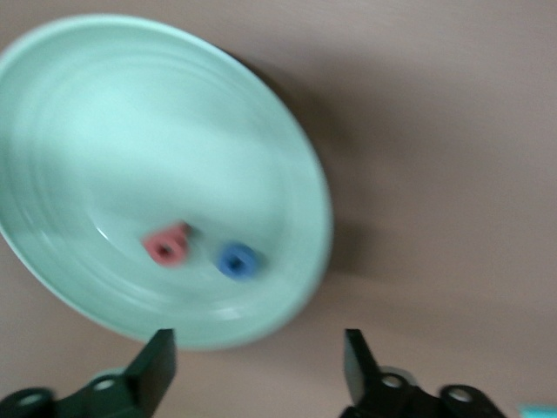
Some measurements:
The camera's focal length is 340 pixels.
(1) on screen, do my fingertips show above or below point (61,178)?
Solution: below
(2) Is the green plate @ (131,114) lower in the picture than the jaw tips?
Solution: no
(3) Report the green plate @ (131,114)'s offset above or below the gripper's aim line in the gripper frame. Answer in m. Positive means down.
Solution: -0.114
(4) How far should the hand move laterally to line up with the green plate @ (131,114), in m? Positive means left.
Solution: 0.072
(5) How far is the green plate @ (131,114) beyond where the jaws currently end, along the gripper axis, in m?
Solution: 0.032
